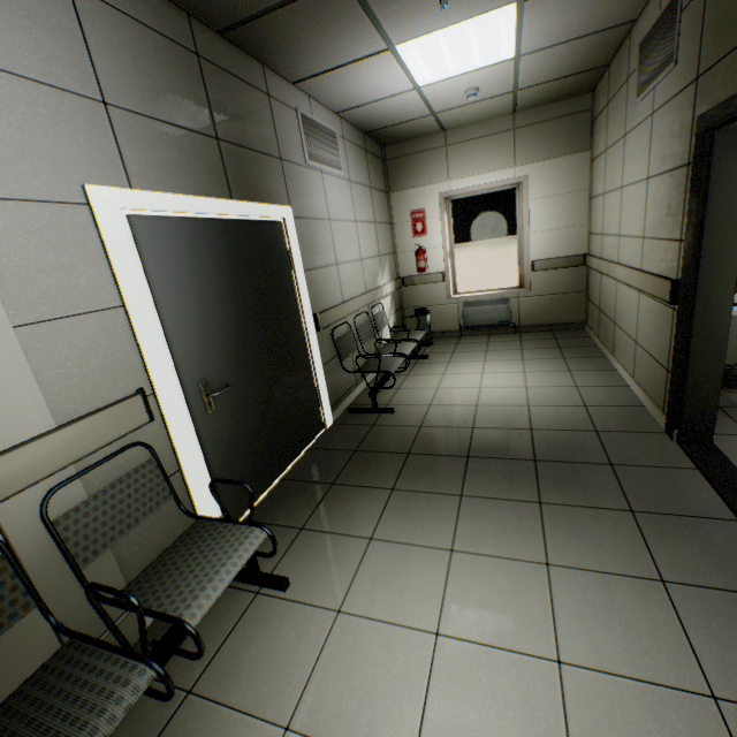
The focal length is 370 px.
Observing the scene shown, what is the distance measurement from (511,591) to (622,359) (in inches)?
130

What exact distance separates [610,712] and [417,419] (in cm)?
258

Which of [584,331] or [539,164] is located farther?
[584,331]

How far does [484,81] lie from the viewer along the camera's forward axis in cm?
407

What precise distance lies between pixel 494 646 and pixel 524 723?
0.28 m

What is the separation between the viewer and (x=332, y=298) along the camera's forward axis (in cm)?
415

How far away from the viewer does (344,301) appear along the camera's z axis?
14.4 ft

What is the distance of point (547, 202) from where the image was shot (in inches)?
221

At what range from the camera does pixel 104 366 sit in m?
1.81

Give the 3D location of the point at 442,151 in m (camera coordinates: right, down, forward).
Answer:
(1.18, -3.45, 5.85)

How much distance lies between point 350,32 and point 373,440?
3.32m

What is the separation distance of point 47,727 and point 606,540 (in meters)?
2.48

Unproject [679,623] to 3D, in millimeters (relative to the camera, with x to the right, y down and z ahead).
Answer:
(1337, 1095, 1582)

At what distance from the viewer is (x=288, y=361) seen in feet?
10.7

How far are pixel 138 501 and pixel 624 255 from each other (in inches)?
186

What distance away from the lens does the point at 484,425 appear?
3.47 m

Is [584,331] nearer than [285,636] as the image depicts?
No

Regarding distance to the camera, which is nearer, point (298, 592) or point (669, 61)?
point (298, 592)

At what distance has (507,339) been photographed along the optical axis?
6105 mm

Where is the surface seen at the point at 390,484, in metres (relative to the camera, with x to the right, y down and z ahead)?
(0.17, 0.89, 2.82)

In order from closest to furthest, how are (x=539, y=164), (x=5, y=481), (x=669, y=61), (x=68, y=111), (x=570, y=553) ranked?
(x=5, y=481) < (x=68, y=111) < (x=570, y=553) < (x=669, y=61) < (x=539, y=164)

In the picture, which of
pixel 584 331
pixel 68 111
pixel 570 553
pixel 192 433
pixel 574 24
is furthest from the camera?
pixel 584 331

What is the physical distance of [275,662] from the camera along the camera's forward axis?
1.68 metres
